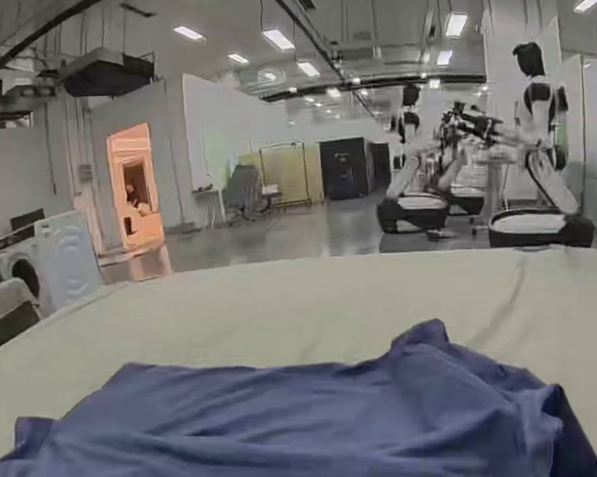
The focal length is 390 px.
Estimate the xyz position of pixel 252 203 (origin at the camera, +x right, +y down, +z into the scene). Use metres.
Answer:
(-0.835, -0.636, 7.137)

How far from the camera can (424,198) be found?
3.803 metres

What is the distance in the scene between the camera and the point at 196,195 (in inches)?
290.78

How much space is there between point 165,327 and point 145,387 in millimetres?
276

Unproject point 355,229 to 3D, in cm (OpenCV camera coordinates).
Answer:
(68.6, -11.9, 483.4)

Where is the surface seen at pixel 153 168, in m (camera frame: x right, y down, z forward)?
(-2.849, -1.456, 7.530)

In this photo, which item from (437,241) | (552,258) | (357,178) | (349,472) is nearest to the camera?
(349,472)

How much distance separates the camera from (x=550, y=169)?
2207mm

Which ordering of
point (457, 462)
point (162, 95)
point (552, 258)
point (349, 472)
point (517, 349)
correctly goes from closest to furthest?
point (457, 462) → point (349, 472) → point (517, 349) → point (552, 258) → point (162, 95)

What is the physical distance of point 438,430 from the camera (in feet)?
0.916

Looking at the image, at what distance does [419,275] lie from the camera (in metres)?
0.850

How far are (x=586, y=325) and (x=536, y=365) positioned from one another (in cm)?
16.2

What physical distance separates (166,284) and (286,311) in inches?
24.65

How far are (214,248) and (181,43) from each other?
5212 mm

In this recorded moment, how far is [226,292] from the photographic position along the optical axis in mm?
974

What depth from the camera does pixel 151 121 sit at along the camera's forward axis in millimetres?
7366

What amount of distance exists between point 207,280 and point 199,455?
32.57 inches

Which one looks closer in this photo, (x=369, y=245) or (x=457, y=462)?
(x=457, y=462)

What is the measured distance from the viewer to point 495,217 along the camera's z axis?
2.515 metres

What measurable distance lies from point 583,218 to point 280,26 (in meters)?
6.999

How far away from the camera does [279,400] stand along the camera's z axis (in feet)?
1.357

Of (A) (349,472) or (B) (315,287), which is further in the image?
(B) (315,287)

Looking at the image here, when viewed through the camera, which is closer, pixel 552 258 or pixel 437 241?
pixel 552 258
